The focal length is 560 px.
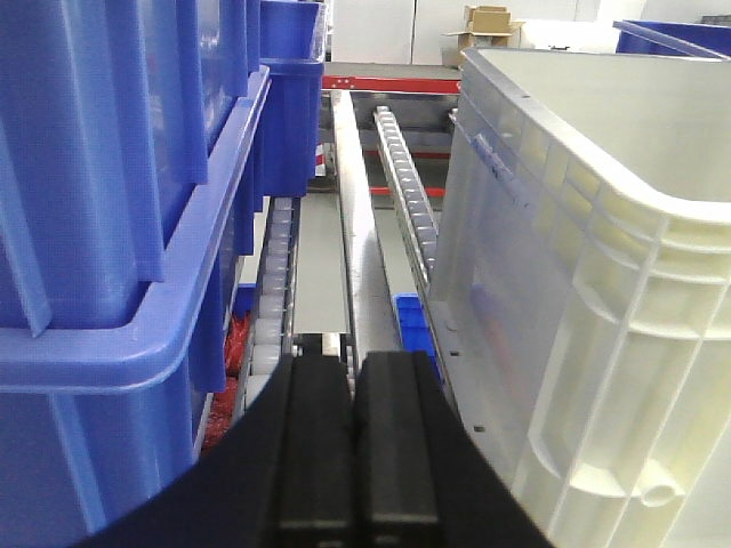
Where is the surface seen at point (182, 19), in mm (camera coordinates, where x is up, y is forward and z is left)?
(108, 267, 81)

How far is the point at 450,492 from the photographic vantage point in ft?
0.244

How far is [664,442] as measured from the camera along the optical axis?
0.234m

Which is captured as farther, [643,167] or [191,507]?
[643,167]

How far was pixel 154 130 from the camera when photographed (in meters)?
0.235

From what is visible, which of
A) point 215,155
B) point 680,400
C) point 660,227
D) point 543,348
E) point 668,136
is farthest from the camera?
point 668,136

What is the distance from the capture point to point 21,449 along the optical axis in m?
0.208

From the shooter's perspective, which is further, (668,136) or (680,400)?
(668,136)

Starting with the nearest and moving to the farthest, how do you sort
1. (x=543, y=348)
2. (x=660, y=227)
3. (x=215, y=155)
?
(x=660, y=227), (x=543, y=348), (x=215, y=155)

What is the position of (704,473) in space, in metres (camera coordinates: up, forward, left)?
(-0.097, 0.243, -0.151)

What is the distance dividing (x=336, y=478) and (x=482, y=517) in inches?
0.84

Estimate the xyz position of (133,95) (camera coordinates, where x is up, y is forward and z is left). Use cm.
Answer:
(5.1, 18.9, 7.4)

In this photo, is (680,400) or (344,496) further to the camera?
(680,400)

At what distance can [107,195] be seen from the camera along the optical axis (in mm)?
183

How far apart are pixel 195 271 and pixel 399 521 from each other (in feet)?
0.585

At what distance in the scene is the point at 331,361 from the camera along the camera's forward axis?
0.361ft

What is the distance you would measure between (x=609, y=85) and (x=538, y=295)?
0.726 ft

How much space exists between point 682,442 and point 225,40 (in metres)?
0.376

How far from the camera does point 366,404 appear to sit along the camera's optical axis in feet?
0.313

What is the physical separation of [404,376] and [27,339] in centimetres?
14.6

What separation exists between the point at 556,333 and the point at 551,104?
0.767 feet

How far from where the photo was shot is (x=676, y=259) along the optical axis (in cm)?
19.3

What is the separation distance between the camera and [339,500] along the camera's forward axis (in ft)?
0.249
